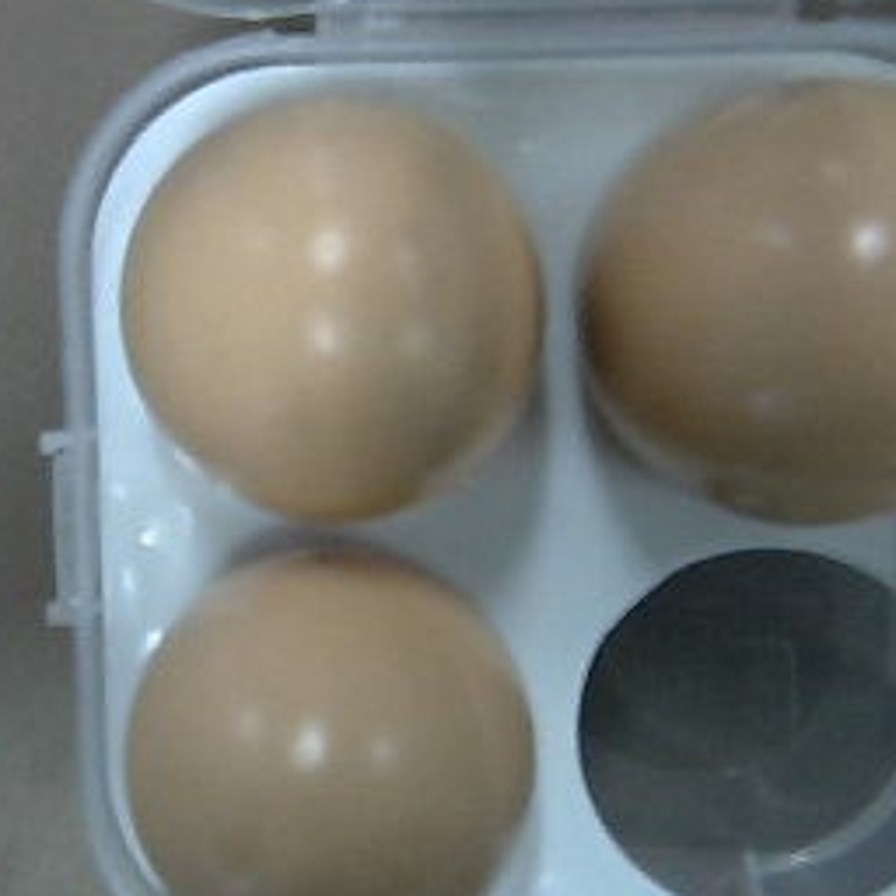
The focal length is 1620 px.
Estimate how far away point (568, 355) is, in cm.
16.9
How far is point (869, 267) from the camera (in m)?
0.14
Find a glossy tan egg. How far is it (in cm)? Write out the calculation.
Pixel: (827, 267)
Endpoints: (824, 85), (824, 519)
Size in pixels = 519 - 85 = 434 px
Real size ≈ 3.9 cm
Depth = focal length · real size / size in pixels = 1620 · 3.9 / 434 = 14.6 cm
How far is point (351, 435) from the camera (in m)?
0.15
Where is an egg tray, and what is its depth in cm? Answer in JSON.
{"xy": [561, 533], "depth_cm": 17.4}
